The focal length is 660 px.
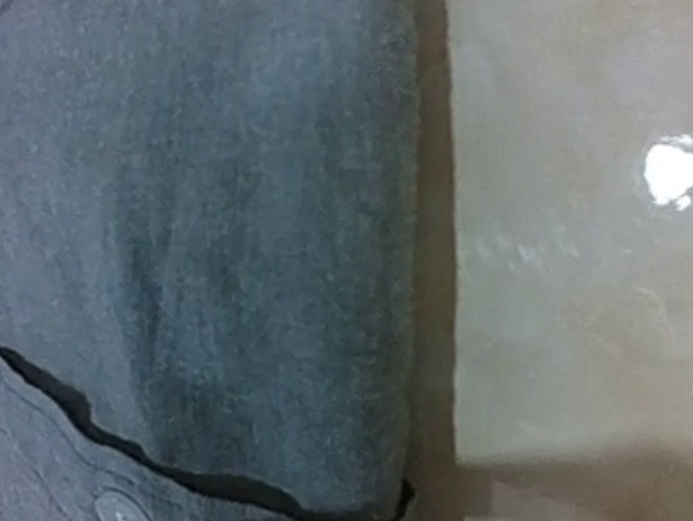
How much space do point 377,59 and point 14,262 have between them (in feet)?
0.39

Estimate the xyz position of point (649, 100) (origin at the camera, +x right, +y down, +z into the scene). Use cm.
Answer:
(3.6, -1.9, 7.3)

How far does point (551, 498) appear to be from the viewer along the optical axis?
0.09m

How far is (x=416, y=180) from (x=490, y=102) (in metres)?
0.02

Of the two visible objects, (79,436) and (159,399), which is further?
(79,436)

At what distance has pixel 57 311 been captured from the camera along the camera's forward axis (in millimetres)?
148

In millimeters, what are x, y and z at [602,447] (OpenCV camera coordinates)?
(36, 26, 85)

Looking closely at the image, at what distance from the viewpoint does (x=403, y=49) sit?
8.8cm

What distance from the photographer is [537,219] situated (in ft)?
0.28

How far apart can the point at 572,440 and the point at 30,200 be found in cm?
13.2

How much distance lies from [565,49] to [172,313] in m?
0.08

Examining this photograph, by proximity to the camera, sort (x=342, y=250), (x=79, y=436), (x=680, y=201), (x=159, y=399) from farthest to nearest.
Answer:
1. (x=79, y=436)
2. (x=159, y=399)
3. (x=342, y=250)
4. (x=680, y=201)

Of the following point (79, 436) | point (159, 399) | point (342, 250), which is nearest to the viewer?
point (342, 250)

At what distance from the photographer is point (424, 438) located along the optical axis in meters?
0.11

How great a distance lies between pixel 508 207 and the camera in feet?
0.29

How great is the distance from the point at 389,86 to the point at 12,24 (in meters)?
0.11

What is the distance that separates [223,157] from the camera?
107 mm

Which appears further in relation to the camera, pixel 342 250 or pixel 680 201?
pixel 342 250

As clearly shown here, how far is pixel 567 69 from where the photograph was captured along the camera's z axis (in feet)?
0.26

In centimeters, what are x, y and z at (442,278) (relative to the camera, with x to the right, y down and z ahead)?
(1.4, 0.3, 9.8)

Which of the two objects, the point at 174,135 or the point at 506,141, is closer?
the point at 506,141

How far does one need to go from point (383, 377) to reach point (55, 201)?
9.0 centimetres

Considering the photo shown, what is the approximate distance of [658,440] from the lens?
0.260 feet
